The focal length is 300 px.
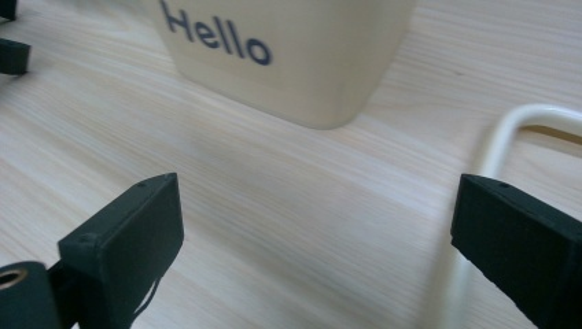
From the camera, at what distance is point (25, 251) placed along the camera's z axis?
0.15m

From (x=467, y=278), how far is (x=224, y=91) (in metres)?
0.17

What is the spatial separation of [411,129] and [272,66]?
89mm

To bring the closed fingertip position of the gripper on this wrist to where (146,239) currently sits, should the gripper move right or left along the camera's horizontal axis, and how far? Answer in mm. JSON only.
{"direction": "left", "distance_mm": 42}

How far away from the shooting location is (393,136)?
0.570 ft

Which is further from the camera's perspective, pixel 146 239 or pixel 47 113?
pixel 47 113

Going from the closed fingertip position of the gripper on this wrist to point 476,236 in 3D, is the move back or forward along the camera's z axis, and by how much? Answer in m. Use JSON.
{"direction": "back", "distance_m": 0.033}

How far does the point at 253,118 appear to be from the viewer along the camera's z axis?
186 millimetres

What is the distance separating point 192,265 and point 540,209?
0.13m

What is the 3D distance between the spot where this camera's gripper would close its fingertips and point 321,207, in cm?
4.3

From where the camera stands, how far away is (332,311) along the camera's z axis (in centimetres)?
12.6

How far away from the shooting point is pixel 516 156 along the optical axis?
162 millimetres

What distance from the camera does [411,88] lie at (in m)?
0.19

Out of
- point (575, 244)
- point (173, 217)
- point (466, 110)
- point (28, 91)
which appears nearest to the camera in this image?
point (575, 244)

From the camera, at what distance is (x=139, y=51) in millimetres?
229

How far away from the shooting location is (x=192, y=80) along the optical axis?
8.05 inches

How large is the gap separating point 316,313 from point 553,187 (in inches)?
5.37

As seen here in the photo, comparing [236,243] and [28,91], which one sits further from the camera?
[28,91]

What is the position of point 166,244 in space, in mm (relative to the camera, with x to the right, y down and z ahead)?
(-32, 21, 77)

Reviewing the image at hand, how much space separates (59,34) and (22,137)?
11.2cm

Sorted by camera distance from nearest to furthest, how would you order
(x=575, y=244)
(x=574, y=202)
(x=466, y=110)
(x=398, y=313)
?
1. (x=575, y=244)
2. (x=398, y=313)
3. (x=574, y=202)
4. (x=466, y=110)

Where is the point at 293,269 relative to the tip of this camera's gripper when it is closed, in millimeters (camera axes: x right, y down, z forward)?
(-8, 41, 24)

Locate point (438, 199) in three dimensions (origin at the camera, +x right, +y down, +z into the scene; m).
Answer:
(0.075, 0.018, 0.151)

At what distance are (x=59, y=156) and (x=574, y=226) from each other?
23.1 centimetres

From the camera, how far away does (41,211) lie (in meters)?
0.16

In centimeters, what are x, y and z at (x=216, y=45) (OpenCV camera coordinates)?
(-4.0, -6.4, 16.0)

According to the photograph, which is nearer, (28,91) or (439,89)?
(439,89)
